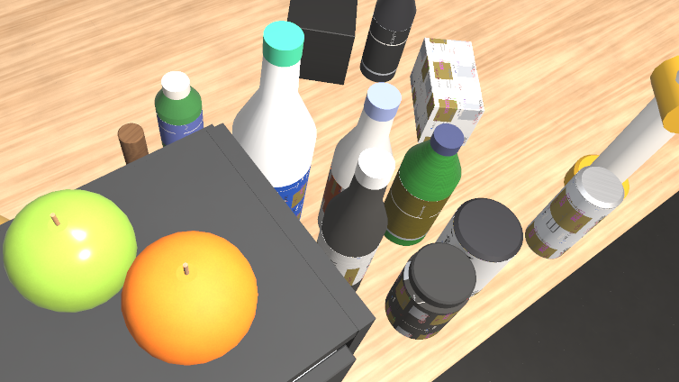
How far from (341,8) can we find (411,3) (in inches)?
3.65

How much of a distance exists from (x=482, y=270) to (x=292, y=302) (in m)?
0.29

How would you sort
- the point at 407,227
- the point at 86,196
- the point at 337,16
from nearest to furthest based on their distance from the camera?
the point at 86,196 → the point at 407,227 → the point at 337,16

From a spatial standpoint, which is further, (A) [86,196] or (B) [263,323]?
(B) [263,323]

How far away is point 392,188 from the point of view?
644 millimetres

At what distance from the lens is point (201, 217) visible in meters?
0.40

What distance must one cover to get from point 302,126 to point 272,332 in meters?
0.20

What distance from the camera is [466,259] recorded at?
0.57 meters

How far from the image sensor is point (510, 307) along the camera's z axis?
67.4 cm

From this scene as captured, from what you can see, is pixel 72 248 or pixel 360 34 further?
pixel 360 34

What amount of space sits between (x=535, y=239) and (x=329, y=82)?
34.1cm

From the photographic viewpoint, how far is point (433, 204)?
24.02 inches

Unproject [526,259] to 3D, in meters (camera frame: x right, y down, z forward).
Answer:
(0.227, 0.083, 0.711)

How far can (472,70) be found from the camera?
75.5 centimetres

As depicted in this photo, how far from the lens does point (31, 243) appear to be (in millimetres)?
302

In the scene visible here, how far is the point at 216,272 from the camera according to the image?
30.5cm

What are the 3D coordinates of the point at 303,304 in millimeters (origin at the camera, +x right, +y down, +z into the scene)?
(-24, 74, 374)
